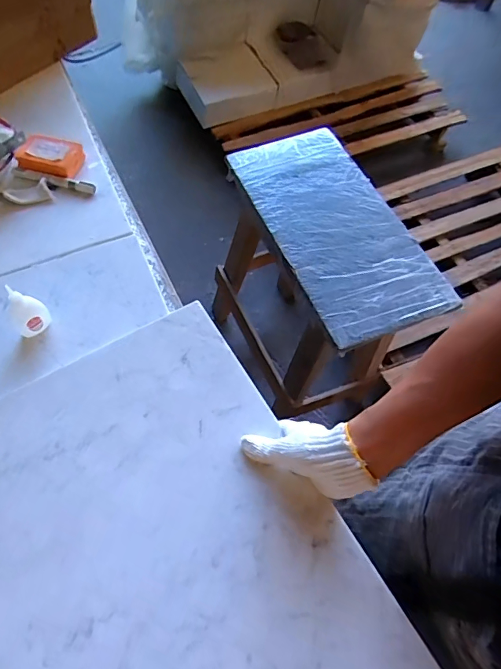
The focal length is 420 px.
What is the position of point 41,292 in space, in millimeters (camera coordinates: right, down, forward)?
(-291, -59, 555)

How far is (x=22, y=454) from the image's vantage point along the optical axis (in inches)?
17.74

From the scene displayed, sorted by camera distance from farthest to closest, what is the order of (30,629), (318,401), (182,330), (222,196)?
(222,196), (318,401), (182,330), (30,629)

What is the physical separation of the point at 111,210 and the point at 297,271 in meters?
0.358

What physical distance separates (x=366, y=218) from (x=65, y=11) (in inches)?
27.12

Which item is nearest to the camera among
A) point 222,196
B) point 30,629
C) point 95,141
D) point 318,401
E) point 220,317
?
point 30,629

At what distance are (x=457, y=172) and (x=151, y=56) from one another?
142.8 cm

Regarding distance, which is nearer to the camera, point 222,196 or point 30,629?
point 30,629

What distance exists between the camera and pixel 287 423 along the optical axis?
503 millimetres

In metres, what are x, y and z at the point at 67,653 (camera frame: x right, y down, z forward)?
(-0.172, 0.297, 0.385)

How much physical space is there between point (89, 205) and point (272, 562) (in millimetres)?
546

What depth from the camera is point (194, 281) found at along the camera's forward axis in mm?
1478

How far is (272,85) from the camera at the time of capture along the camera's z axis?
1684 millimetres

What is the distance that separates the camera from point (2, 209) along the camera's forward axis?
603mm

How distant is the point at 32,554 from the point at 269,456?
0.861 feet

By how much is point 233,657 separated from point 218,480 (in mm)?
153

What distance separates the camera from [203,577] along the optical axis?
42.2cm

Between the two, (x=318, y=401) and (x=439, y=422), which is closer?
(x=439, y=422)

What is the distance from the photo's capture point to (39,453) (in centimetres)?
45.4

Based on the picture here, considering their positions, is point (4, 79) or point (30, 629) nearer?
point (30, 629)

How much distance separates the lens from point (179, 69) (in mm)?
1767

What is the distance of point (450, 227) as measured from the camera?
1.514 meters

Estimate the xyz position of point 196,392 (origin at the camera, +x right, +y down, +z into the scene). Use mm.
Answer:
(-67, 69, 506)
